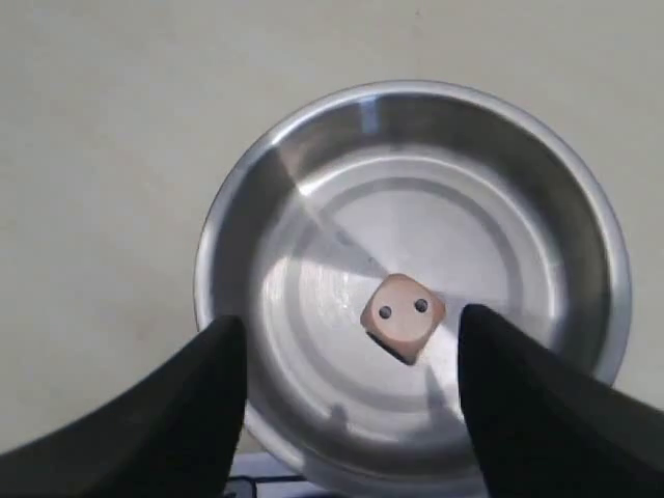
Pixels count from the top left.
(1) How much jaw opening does the die require? No need to be exact. Spell it out.
Solution: three centimetres
